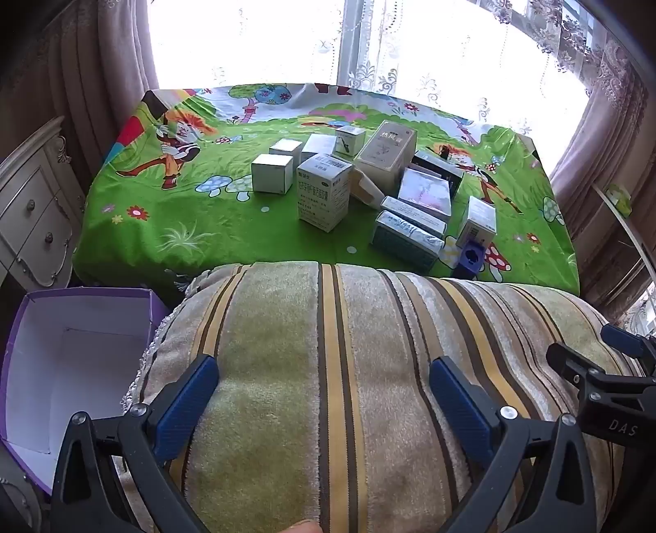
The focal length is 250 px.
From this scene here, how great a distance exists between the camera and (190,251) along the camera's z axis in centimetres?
24.0

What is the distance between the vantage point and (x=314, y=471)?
7.3cm

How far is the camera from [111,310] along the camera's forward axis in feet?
0.718

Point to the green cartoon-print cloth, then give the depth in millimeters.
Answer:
(184, 221), 265 millimeters

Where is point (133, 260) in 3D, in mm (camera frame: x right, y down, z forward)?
(-213, -25, 225)

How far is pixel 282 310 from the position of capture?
132mm

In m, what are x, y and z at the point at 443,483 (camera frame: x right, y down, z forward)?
(0.045, 0.075, 0.064)

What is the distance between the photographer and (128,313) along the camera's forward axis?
0.732 ft

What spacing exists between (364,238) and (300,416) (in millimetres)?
210

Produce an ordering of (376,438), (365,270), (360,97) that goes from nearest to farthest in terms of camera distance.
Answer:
(376,438) < (365,270) < (360,97)

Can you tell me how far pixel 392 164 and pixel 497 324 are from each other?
0.736 ft

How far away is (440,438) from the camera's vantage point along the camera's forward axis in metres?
0.080

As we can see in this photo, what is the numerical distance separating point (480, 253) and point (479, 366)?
169mm

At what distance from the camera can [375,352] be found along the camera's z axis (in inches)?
4.50

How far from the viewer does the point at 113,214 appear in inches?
9.18

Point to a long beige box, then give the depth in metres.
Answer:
[385,153], 0.281 metres

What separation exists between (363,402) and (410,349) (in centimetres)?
3.8

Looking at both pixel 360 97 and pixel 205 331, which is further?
pixel 360 97

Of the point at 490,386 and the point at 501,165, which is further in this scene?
the point at 501,165
